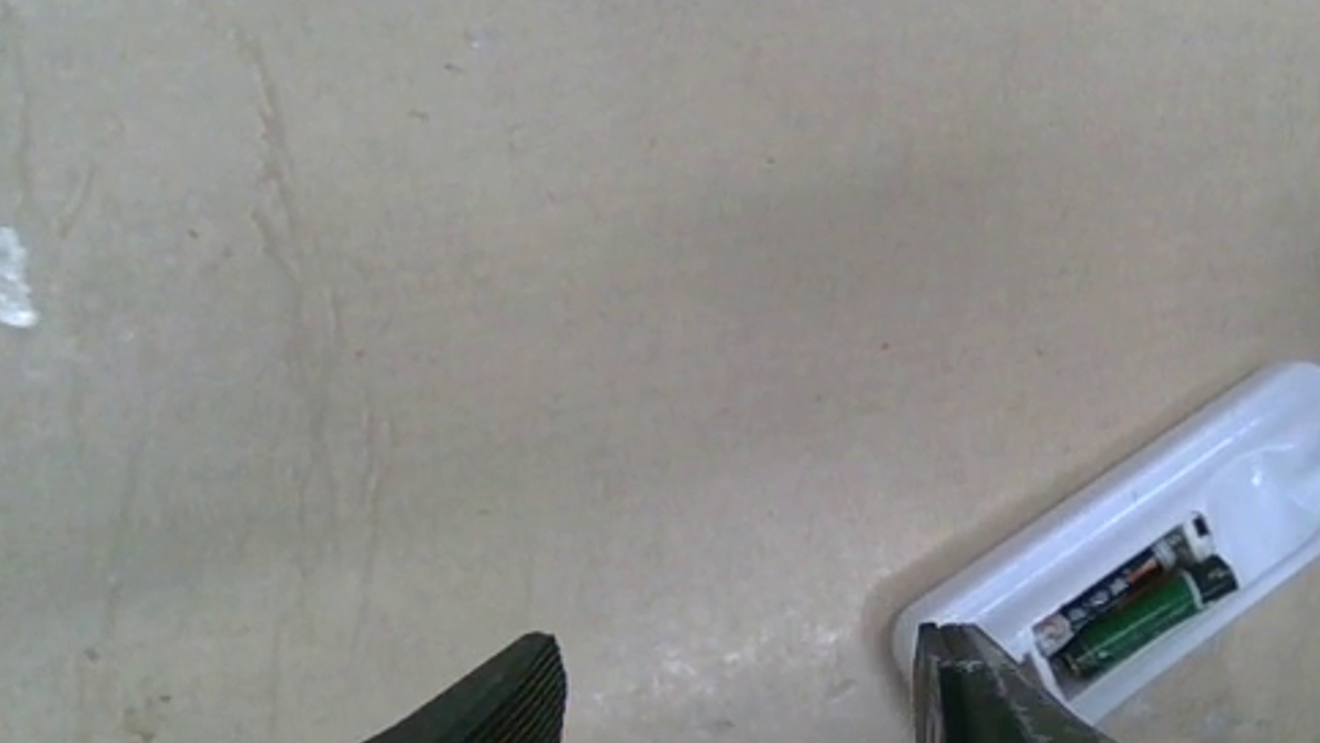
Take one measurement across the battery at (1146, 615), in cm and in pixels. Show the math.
Physical size ≈ 4.7 cm
Endpoints: (1059, 670), (1228, 564)
Size in pixels = sqrt((1228 - 1059)^2 + (670 - 564)^2) = 199 px
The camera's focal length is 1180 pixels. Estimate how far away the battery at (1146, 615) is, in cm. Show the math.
Depth = focal length * physical size / size in pixels = 1180 * 4.7 / 199 = 27.9 cm
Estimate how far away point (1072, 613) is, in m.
0.27
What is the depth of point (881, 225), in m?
0.26
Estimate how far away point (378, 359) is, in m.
0.23
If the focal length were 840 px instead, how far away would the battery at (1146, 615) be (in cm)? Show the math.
Depth = focal length * physical size / size in pixels = 840 * 4.7 / 199 = 19.8 cm
